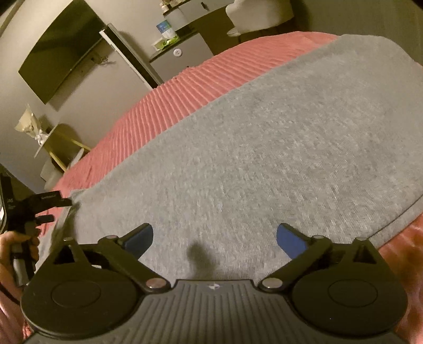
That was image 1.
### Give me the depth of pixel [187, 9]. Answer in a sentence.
The z-distance from the camera to pixel [187, 9] is 105.0 cm.

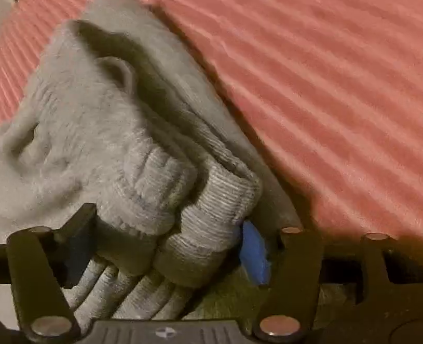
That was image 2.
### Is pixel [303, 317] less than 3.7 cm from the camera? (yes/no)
No.

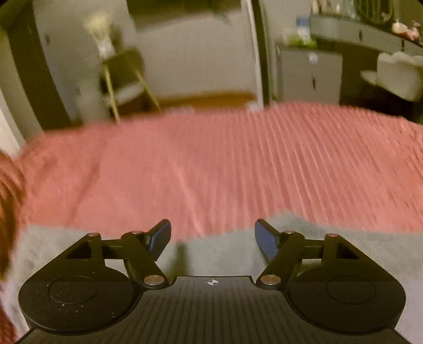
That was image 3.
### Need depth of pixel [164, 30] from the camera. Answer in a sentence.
The z-distance from the camera to pixel [164, 30] is 136.9 cm.

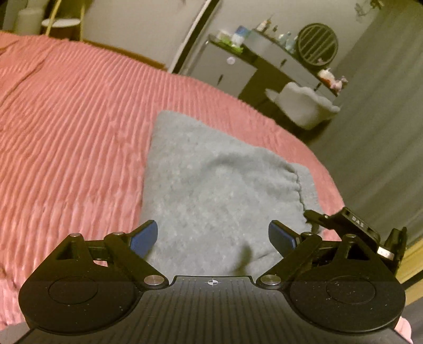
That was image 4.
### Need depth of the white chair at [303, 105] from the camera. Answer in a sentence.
From where the picture was taken, the white chair at [303, 105] is about 128.1 cm away.

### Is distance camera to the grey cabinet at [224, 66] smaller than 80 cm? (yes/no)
No.

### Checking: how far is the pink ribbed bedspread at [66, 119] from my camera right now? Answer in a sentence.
The pink ribbed bedspread at [66, 119] is at a depth of 23.9 cm.

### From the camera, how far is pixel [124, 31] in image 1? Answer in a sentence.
The camera sees pixel [124, 31] in image 1 at a depth of 127.7 cm.

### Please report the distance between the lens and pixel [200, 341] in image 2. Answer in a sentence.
Judging by eye, pixel [200, 341] in image 2 is 5.9 cm from the camera.

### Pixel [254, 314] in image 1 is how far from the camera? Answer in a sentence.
From the lens, pixel [254, 314] in image 1 is about 4.4 cm away.

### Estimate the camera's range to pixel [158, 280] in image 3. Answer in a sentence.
The z-distance from the camera to pixel [158, 280] in image 3 is 6.3 cm.

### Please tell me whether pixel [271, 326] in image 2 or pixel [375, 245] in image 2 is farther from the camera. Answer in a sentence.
Measured from the camera, the farther of pixel [271, 326] in image 2 and pixel [375, 245] in image 2 is pixel [375, 245] in image 2.

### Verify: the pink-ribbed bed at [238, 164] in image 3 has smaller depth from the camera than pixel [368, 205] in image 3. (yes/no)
No.

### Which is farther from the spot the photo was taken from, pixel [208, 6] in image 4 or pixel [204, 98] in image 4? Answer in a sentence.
Between pixel [208, 6] in image 4 and pixel [204, 98] in image 4, the greater distance from the camera belongs to pixel [208, 6] in image 4.

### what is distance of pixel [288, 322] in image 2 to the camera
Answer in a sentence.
From the lens, pixel [288, 322] in image 2 is about 6.3 cm away.

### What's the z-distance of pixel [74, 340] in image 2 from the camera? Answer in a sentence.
Pixel [74, 340] in image 2 is at a depth of 5.7 cm.

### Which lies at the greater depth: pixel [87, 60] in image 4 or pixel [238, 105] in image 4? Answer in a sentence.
Seen from the camera, of pixel [87, 60] in image 4 and pixel [238, 105] in image 4 the further one is pixel [238, 105] in image 4.

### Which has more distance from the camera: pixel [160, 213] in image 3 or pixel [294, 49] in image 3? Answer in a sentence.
Of pixel [294, 49] in image 3 and pixel [160, 213] in image 3, the more distant from the viewpoint is pixel [294, 49] in image 3.

